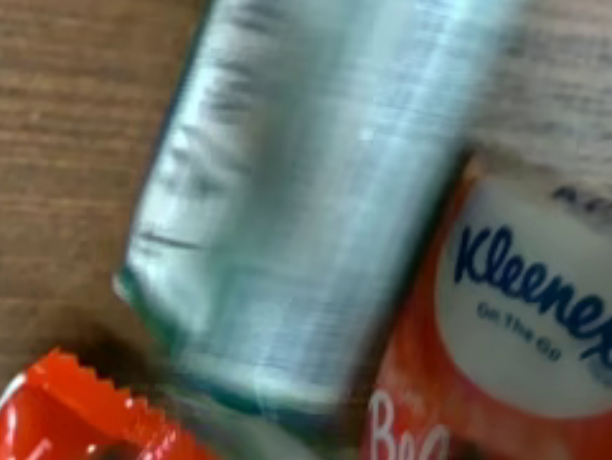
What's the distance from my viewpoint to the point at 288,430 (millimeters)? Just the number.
106
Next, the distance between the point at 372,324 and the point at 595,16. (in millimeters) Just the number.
60
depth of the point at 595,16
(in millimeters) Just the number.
125
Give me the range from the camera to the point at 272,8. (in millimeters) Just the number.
89
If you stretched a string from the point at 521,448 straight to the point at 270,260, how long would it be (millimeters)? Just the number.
39
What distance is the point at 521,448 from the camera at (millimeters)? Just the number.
102
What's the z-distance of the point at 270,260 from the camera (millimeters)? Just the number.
95
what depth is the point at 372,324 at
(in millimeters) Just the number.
106
